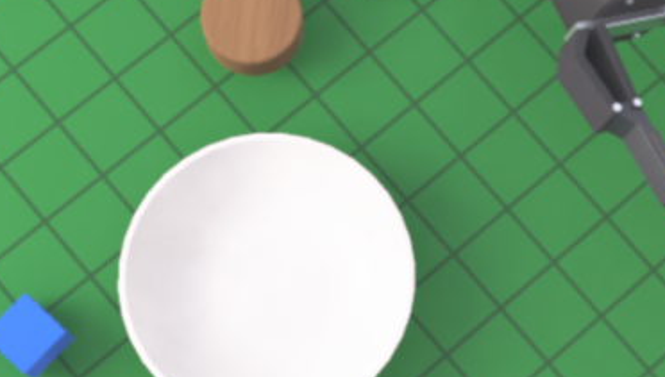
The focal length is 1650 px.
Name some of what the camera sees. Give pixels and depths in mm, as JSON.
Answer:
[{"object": "cylinder", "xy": [252, 20], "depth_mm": 1034}]

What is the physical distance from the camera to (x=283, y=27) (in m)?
1.033

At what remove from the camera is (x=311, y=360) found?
3.326ft

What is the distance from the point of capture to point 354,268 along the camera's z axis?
3.364 ft

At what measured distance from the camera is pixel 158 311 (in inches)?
39.76

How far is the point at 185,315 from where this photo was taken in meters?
1.019

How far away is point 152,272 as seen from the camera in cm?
101.3

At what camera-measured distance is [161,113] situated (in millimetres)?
1055

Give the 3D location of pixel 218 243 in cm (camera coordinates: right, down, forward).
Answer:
(-7.0, 3.4, 103.3)

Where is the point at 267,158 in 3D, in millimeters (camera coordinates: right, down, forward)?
(-40, -19, 1021)

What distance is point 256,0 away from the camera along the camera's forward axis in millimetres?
1037
